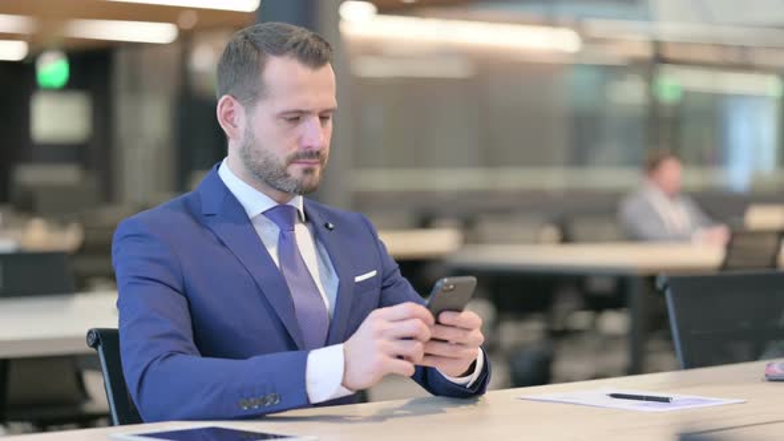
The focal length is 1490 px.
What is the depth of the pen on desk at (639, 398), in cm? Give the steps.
Endpoints: (607, 394), (671, 400)
Actual span ~ 11.3 cm
Apparent span = sqrt((671 - 607)**2 + (400 - 394)**2) = 64 px
Distance = focal length * actual span / apparent span = 1490 * 11.3 / 64 = 263.1 cm
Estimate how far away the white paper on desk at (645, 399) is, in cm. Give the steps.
Endpoints: (521, 396), (743, 402)
Actual span ~ 38.9 cm
Apparent span = sqrt((743 - 521)**2 + (402 - 396)**2) = 222 px
Distance = focal length * actual span / apparent span = 1490 * 38.9 / 222 = 261.1 cm
